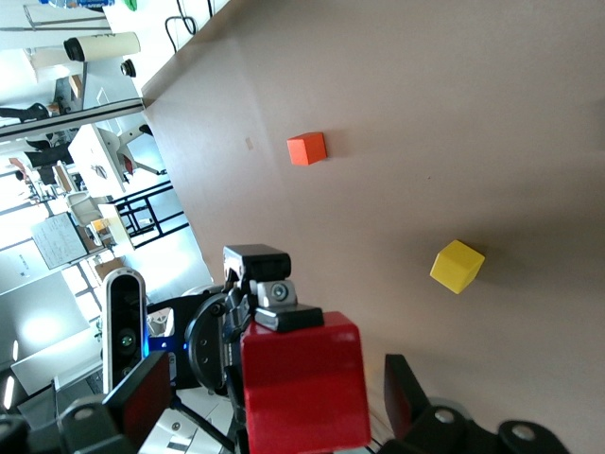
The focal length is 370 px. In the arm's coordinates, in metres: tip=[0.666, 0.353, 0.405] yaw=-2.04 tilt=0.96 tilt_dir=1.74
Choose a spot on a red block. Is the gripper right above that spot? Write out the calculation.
Red block: pixel (303, 374)
Going straight down, the gripper lands at: (280, 361)
Offset right in the image ≈ 0.014 m
Offset up in the image ≈ 0.005 m (measured parallel to the ground, though from here the point appears below the landing spot)
Image right, in the arm's axes = (cos(yaw), sin(yaw)) = (cos(-2.04), sin(-2.04)) = (-0.452, -0.892)
Image up, in the arm's axes = (-sin(yaw), cos(yaw)) = (0.892, -0.452)
Move = offset right × image right + offset up × image up = 0.014 × (-0.452, -0.892) + 0.005 × (0.892, -0.452) = (-0.002, -0.015) m
Goal = tip + move = (0.666, 0.353) + (-0.002, -0.015) = (0.664, 0.338) m
Length of the move = √((-0.002)² + (-0.015)²) = 0.015 m
Lined up (within 0.02 m)? 0.015 < 0.02, so yes
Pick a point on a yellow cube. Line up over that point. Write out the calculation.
Yellow cube: pixel (457, 265)
Going straight down, the gripper lands at: (280, 361)
Offset right in the image ≈ -0.068 m (measured parallel to the ground, though from here the point appears right of the landing spot)
Offset up in the image ≈ -0.203 m (measured parallel to the ground, though from here the point appears above the landing spot)
Image right, in the arm's axes = (cos(yaw), sin(yaw)) = (cos(-2.04), sin(-2.04)) = (-0.452, -0.892)
Image up, in the arm's axes = (-sin(yaw), cos(yaw)) = (0.892, -0.452)
Move = offset right × image right + offset up × image up = -0.068 × (-0.452, -0.892) + (-0.203) × (0.892, -0.452) = (-0.150, 0.152) m
Goal = tip + move = (0.666, 0.353) + (-0.150, 0.152) = (0.516, 0.505) m
Length of the move = √((-0.150)² + 0.152²) = 0.214 m
Lined up before the move (within 0.02 m)? 0.214 ≥ 0.02, so no
